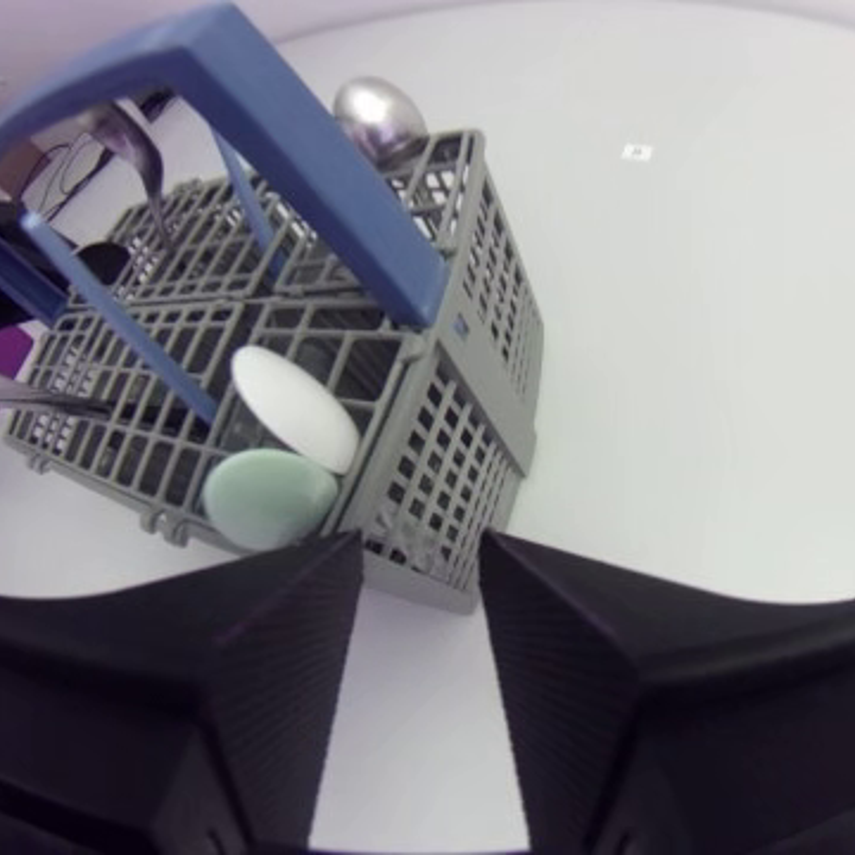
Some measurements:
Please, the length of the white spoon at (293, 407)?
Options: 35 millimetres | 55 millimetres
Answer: 35 millimetres
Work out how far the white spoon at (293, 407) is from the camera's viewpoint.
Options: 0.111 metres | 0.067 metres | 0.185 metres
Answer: 0.111 metres
